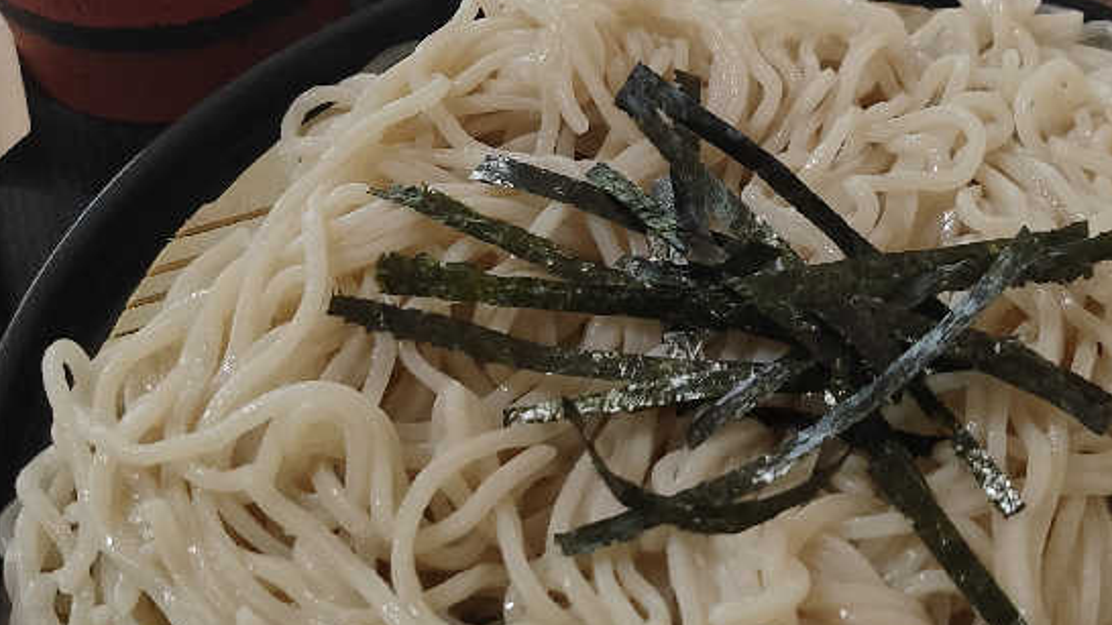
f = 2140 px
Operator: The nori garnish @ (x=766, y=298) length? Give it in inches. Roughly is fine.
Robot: Approximately 5 in.
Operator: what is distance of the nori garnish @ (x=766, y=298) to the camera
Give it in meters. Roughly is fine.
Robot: Estimated at 0.32 m.
